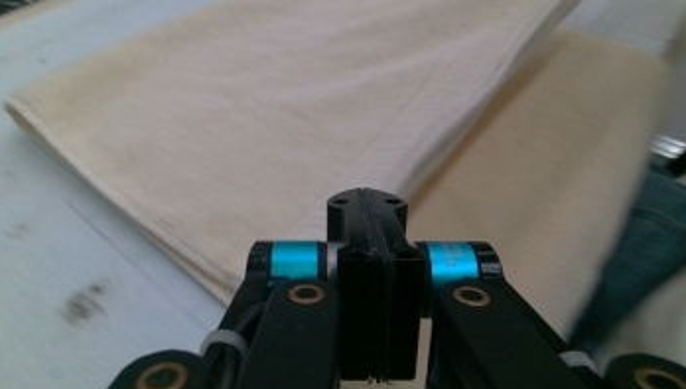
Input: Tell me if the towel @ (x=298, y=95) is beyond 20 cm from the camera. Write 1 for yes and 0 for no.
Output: 1
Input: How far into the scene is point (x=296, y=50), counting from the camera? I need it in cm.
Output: 35.9
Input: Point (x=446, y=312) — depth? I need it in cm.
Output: 7.0
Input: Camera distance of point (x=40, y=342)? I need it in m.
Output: 0.188
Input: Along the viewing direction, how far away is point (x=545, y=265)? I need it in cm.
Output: 22.0
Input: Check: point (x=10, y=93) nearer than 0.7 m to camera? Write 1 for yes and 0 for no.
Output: 1
